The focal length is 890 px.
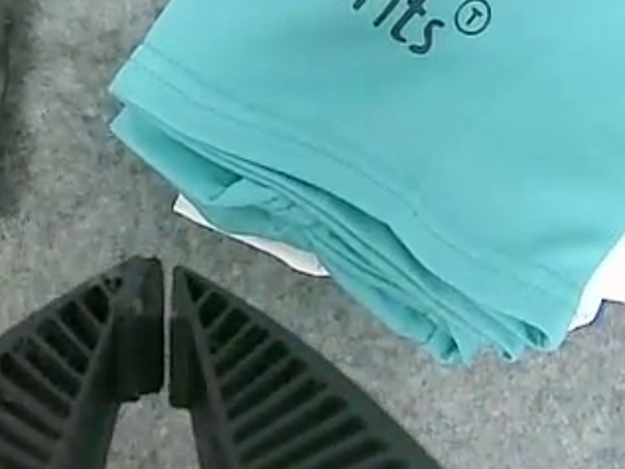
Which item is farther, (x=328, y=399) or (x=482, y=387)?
(x=482, y=387)

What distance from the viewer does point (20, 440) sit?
0.310 ft

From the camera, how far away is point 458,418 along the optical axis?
1.065 ft

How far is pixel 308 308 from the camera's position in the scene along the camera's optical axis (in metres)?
0.308

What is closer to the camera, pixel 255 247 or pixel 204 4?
pixel 204 4

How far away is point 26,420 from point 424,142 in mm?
179

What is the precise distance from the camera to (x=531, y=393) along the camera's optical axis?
33.2cm

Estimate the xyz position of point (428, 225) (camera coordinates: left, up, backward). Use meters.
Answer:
(-0.032, 0.003, -0.253)

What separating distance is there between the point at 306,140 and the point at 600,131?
0.088 metres

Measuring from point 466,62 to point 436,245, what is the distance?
0.057 meters

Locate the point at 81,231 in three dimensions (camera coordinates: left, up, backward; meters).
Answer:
(0.075, 0.001, -0.286)

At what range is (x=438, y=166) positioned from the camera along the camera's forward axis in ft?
0.848

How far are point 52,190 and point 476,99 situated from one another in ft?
0.447

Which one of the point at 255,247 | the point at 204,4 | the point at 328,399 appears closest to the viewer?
the point at 328,399

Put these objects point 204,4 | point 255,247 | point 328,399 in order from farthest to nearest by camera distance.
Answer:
point 255,247 → point 204,4 → point 328,399

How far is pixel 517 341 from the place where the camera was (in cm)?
26.0

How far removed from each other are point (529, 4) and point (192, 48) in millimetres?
103

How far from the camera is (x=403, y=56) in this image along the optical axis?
0.262 meters

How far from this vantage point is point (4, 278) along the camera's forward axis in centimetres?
28.0

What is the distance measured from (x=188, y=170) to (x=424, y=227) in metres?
0.069

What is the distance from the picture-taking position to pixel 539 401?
13.09 inches

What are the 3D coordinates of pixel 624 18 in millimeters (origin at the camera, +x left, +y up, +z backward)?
(-93, 65, -273)

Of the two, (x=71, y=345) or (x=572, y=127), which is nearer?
(x=71, y=345)
